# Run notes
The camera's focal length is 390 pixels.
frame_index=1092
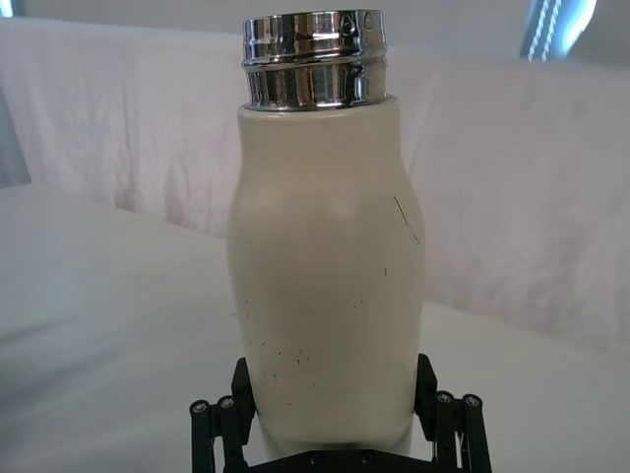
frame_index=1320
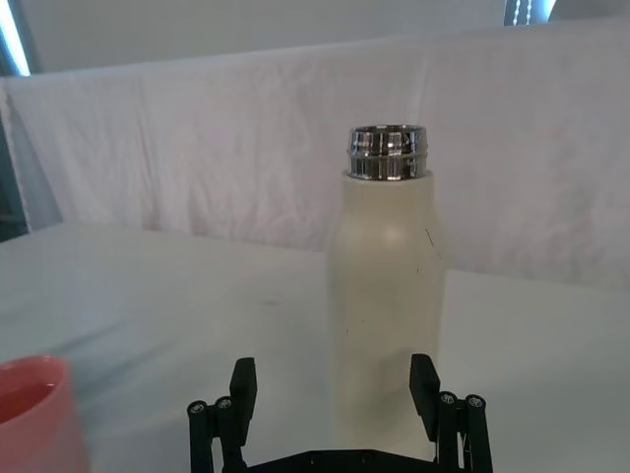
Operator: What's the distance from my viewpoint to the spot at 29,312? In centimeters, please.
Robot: 49.4 centimeters.
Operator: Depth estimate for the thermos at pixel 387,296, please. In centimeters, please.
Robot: It's 20.0 centimeters away.
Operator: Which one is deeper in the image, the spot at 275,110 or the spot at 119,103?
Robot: It's the spot at 119,103.
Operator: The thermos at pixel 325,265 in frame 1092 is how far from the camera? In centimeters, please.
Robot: Maybe 9.7 centimeters.
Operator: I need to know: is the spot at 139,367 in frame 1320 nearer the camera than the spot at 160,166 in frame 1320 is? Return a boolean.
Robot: True
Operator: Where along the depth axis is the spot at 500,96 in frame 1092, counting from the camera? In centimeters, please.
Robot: Roughly 46.5 centimeters.
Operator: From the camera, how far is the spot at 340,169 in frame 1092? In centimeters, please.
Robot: Maybe 9.2 centimeters.
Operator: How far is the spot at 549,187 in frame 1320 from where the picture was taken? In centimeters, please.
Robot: Approximately 51.3 centimeters.
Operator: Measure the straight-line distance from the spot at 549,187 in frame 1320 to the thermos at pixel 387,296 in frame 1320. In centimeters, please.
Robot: The distance is about 42.8 centimeters.
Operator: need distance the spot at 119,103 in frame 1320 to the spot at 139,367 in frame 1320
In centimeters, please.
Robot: I'd say 59.5 centimeters.
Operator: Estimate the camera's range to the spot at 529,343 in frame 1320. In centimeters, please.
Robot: I'd estimate 38.3 centimeters.
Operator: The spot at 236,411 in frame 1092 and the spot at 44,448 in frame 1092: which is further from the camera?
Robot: Probably the spot at 44,448 in frame 1092.
